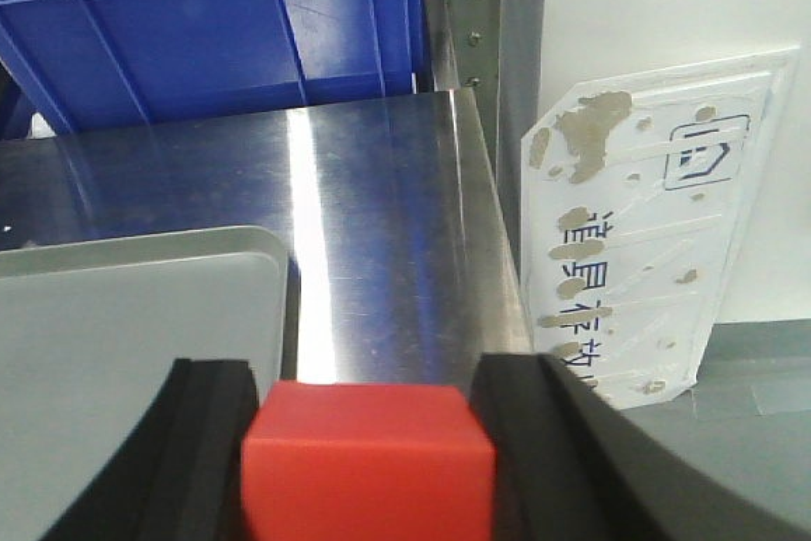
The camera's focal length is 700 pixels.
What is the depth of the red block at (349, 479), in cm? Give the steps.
True span ≈ 3.2 cm
Edges: (243, 479), (493, 479)
Apparent span = 493 - 243 = 250 px
Distance = focal length * true span / apparent span = 700 * 3.2 / 250 = 9.0 cm
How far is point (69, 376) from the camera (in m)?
0.400
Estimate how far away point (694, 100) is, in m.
0.811
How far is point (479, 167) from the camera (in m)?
0.484
